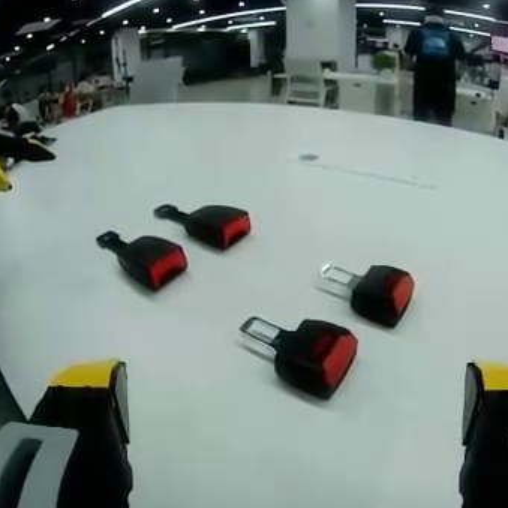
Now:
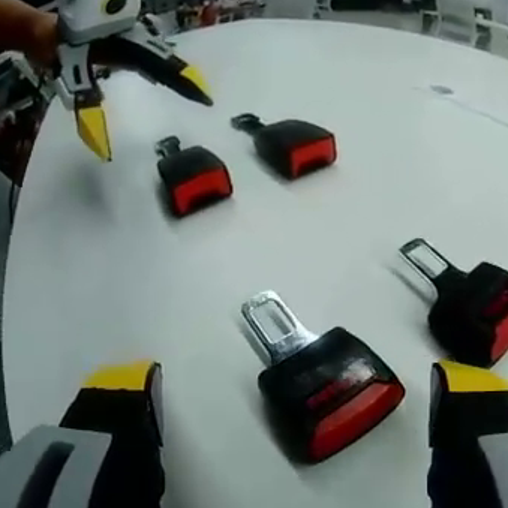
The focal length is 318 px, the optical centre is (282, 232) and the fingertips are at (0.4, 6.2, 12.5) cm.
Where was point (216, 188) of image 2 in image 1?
[177, 263]
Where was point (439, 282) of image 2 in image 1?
[350, 285]
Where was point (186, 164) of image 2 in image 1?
[148, 249]
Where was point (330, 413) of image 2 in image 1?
[326, 357]
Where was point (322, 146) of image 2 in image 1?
[242, 221]
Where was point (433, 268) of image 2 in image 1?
[344, 279]
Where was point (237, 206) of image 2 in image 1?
[193, 275]
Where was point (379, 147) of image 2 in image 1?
[276, 214]
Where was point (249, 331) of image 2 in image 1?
[248, 344]
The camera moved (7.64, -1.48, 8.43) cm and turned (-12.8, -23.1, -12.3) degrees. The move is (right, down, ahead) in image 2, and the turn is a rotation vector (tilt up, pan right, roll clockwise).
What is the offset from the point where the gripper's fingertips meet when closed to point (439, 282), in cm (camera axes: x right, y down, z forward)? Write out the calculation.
Match in image 1: (350, 285)
Lens distortion: too large to triangulate
Depth by eye ≈ 15.6 cm
Right of the camera ≈ 8.5 cm
Down from the camera ≈ 2.7 cm
From the fingertips = (right, down, depth) - fingertips = (8.5, 2.7, 15.6) - (0.4, 6.2, 12.5) = (8.1, -3.5, 3.1) cm
Between the fingers? no
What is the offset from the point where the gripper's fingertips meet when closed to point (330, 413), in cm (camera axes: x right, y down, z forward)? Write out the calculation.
Match in image 1: (326, 357)
Lens distortion: significant, but it mostly cancels in the depth
Without the rotation = (326, 357) rotated by (12.8, 23.1, 12.3) degrees = (440, 312)
Shift in x = 440 - 330 = 110 px
Pixels from centre = 440 - 282 = 158 px
Depth = (focal length × move right - pixels from centre × move ahead) / shift = (318 × 7.64 - 158 × 8.43) / 110 = (2429.52 - 1331.94) / 110 = 1097.58 / 110 = 10.0 cm
Right of the camera ≈ 1.7 cm
Down from the camera ≈ 6.5 cm
From the fingertips = (right, down, depth) - fingertips = (1.7, 6.5, 10.0) - (0.4, 6.2, 12.5) = (1.3, 0.3, -2.5) cm
Between the fingers? maybe
